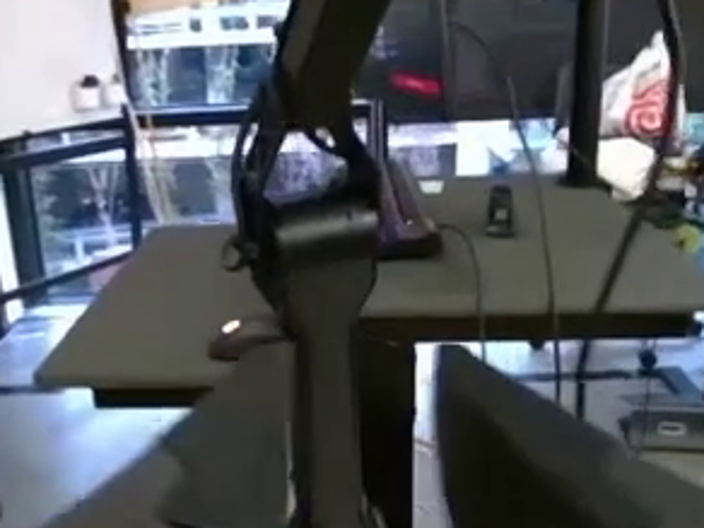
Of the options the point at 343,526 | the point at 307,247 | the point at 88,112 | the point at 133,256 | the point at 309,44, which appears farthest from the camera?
the point at 88,112

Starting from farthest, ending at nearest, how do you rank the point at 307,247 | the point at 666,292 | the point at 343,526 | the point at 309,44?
the point at 666,292 → the point at 343,526 → the point at 307,247 → the point at 309,44

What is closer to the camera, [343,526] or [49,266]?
[343,526]

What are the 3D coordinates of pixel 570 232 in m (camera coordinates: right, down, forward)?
(0.290, -0.043, 1.070)

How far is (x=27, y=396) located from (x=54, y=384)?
6.589ft

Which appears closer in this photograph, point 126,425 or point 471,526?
point 471,526

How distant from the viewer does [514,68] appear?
2.957 meters

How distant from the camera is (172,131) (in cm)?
313.6

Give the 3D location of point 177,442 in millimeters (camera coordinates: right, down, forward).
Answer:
(-17, 17, 73)

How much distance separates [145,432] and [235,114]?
135.2 centimetres

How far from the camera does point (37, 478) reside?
2226mm

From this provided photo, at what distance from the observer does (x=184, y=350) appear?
0.913m

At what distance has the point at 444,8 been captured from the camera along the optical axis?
0.864m

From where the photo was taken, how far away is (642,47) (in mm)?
3046

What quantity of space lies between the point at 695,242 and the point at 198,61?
198.0cm

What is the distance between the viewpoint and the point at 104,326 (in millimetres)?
987

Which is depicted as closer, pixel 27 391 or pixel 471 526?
pixel 471 526

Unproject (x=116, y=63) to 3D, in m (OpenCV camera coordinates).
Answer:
(-0.894, -0.760, 2.876)

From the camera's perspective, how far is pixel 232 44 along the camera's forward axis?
3065 millimetres

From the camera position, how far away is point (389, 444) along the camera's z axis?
0.889m

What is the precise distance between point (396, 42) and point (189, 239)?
0.533 metres

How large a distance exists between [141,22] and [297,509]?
2800 millimetres

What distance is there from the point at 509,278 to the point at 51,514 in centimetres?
166.3
